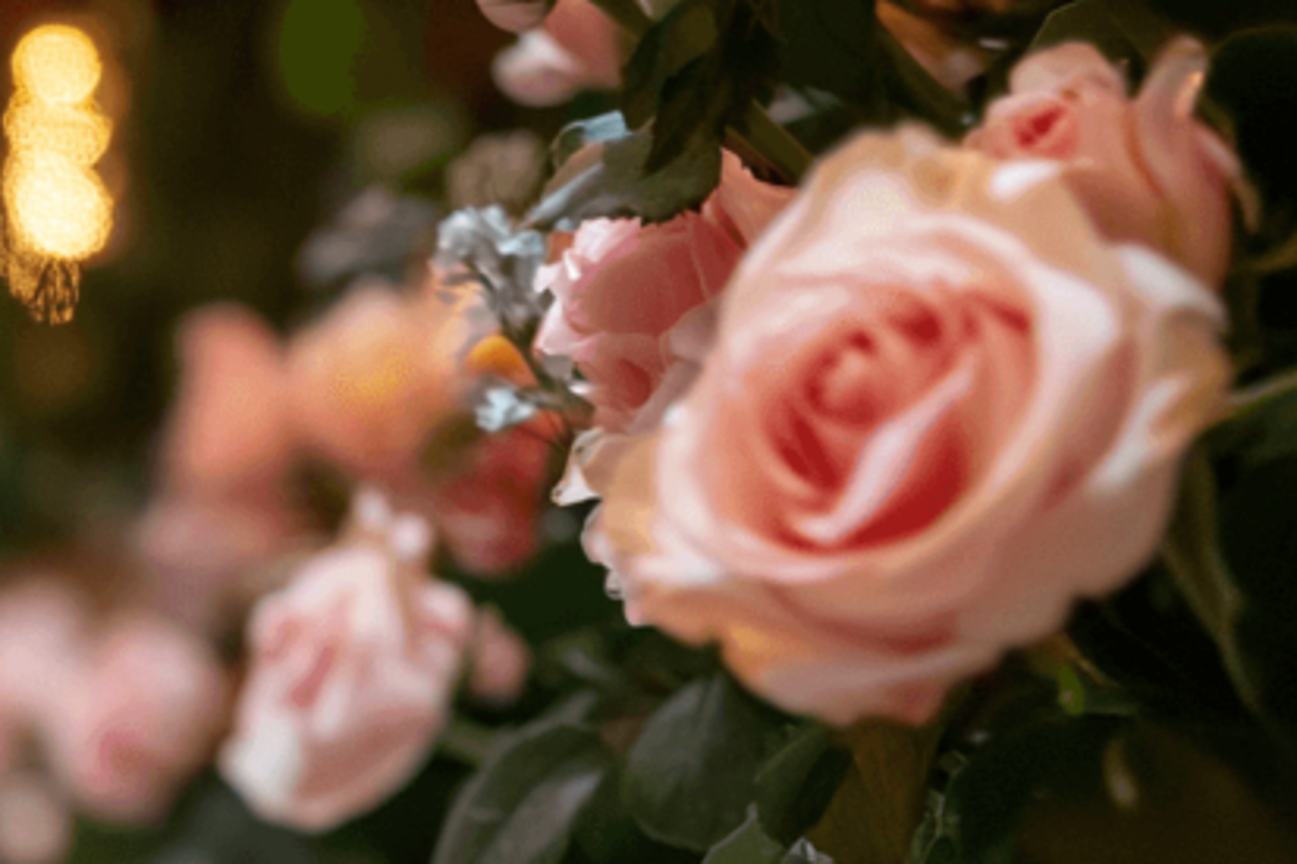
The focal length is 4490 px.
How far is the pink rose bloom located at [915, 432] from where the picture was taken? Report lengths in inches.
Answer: Approximately 21.9 inches.
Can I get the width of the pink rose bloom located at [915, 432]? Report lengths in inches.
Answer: I'd say 3.0 inches.
